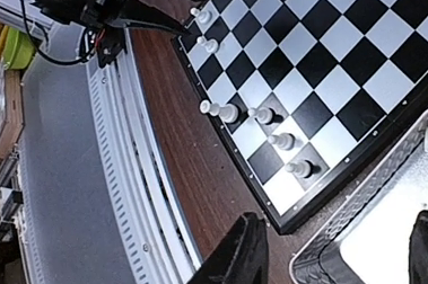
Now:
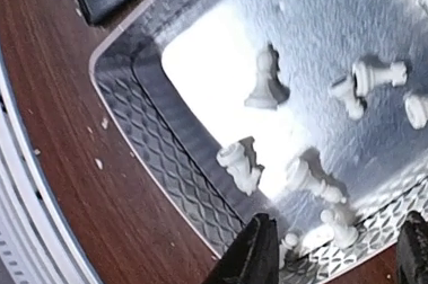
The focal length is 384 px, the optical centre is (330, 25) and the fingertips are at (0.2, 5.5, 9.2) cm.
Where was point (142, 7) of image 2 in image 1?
[324, 222]
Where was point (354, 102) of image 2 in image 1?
out of view
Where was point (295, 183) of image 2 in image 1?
out of view
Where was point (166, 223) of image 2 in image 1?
out of view
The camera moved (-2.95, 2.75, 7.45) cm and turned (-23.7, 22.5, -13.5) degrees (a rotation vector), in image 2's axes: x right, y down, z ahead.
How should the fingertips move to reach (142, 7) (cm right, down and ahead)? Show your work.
Same point in image 1: (324, 222)
Lens distortion: too large to triangulate
Depth by eye ≈ 18.0 cm
Right of the camera ≈ -9.6 cm
Down from the camera ≈ -0.9 cm
Offset = (right, down, depth) - fingertips = (-9.6, -0.9, 18.0) - (0.2, 5.5, 9.2) = (-9.8, -6.4, 8.8) cm
Between the fingers? no
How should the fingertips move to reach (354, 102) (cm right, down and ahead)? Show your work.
Same point in image 1: out of view, so can't triangulate
Depth by eye ≈ 21.4 cm
Right of the camera = (x - centre x) · depth / focal length = (354 - 330) · 21.4 / 384 = 1.3 cm
Down from the camera = (y - centre y) · depth / focal length = (102 - 25) · 21.4 / 384 = 4.3 cm
Offset = (right, down, depth) - fingertips = (1.3, 4.3, 21.4) - (0.2, 5.5, 9.2) = (1.1, -1.2, 12.2) cm
Between the fingers? no
